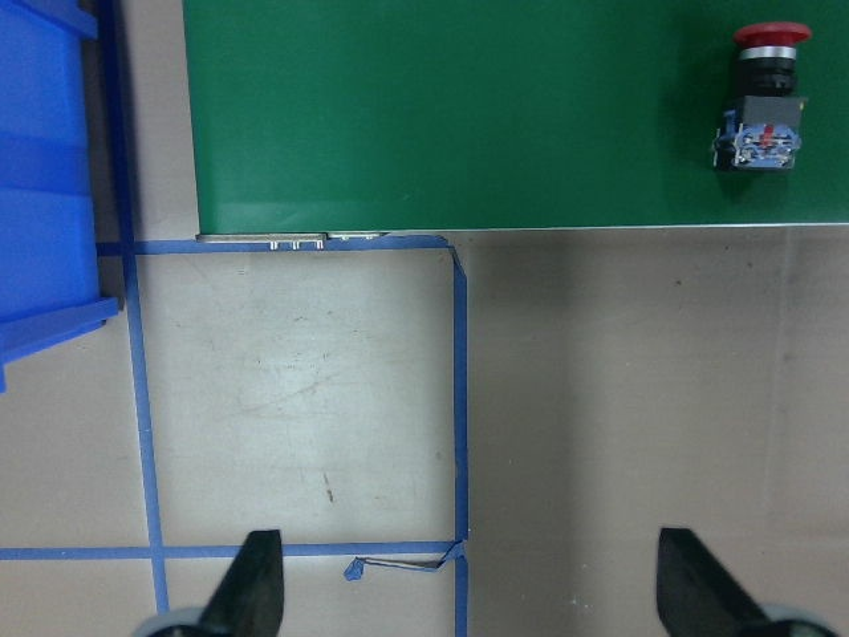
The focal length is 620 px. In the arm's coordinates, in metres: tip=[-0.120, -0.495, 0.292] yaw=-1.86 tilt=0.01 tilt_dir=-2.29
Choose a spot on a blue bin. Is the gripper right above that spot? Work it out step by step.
Blue bin: at (51, 304)
Where the gripper would land: (442, 349)
Gap right in the image ~ -0.247 m
Gap up in the image ~ 0.047 m
Image right, in the arm's axes = (cos(yaw), sin(yaw)) = (cos(-1.86), sin(-1.86)) = (-0.285, -0.958)
Image up, in the arm's axes = (-sin(yaw), cos(yaw)) = (0.958, -0.285)
Move = gap right * image right + gap up * image up = -0.247 * (-0.285, -0.958) + 0.047 * (0.958, -0.285) = (0.115, 0.223) m
Goal = tip + move = (-0.120, -0.495) + (0.115, 0.223) = (-0.005, -0.272) m
Length of the move = sqrt(0.115**2 + 0.223**2) = 0.251 m
Lined up (within 0.02 m)? 0.251 >= 0.02, so no
